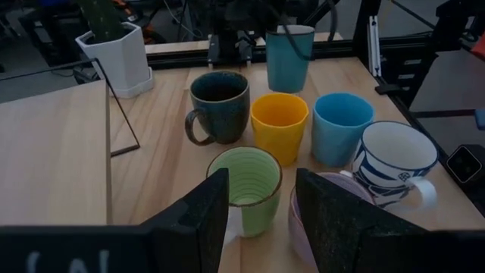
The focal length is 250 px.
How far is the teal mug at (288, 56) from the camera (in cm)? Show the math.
Physical span: about 8.7 cm
Edge pixels: (266, 53), (311, 59)
Span in pixels = sqrt((311 - 266)^2 + (59 - 53)^2) = 45 px
Distance from the camera = focal length * physical span / span in pixels = 250 * 8.7 / 45 = 48.3 cm
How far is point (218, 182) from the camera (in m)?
0.09
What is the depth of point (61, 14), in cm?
252.4
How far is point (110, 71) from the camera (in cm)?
55.4
